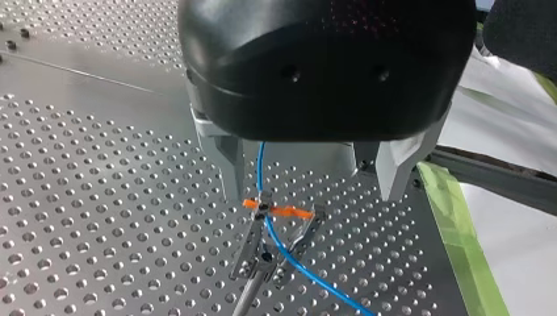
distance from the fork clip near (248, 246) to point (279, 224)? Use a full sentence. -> The estimated distance from point (279, 224) to the fork clip near (248, 246) is 19 cm.
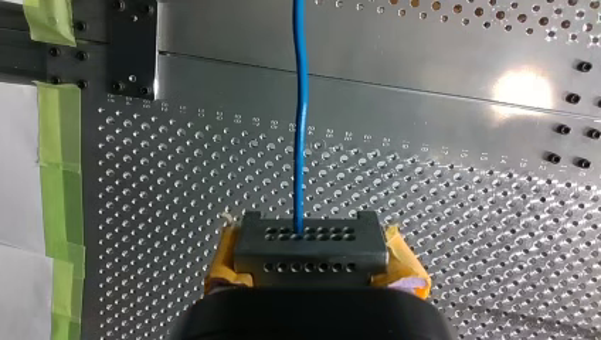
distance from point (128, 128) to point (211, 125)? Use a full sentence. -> The estimated distance from point (211, 125) to point (128, 128) is 9 cm.
